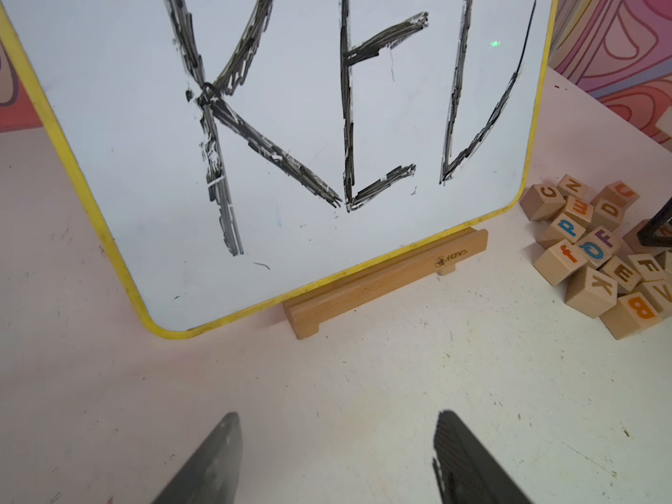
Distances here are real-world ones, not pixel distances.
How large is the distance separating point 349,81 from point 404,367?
0.21 metres

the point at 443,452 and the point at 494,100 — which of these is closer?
the point at 443,452

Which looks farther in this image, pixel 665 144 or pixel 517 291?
pixel 665 144

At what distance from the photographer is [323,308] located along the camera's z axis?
23.8cm

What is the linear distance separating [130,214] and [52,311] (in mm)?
167

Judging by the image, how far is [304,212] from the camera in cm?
22.0

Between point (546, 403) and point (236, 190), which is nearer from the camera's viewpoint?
point (236, 190)

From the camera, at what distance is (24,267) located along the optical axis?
11.26 inches

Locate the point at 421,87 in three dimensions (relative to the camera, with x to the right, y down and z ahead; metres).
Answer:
(0.060, -0.107, 0.223)

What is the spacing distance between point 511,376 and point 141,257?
0.968 ft

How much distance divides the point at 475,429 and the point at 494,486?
0.710ft

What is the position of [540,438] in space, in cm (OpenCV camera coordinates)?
(16.0, 13.7, 25.3)

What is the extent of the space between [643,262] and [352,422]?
13.17 inches

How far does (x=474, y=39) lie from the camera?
0.23 m

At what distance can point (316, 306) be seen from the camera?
0.23m

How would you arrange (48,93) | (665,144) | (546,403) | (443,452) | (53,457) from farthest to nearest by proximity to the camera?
(665,144)
(546,403)
(53,457)
(48,93)
(443,452)

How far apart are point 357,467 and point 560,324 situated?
23.1cm

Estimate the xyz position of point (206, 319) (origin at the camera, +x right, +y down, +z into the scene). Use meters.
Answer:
(-0.087, 0.042, 0.218)

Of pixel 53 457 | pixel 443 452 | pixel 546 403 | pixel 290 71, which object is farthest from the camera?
pixel 546 403

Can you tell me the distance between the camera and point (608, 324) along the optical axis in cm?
31.3

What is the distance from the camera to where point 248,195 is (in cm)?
19.9

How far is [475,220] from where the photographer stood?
30.4 centimetres

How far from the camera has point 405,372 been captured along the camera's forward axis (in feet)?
0.89
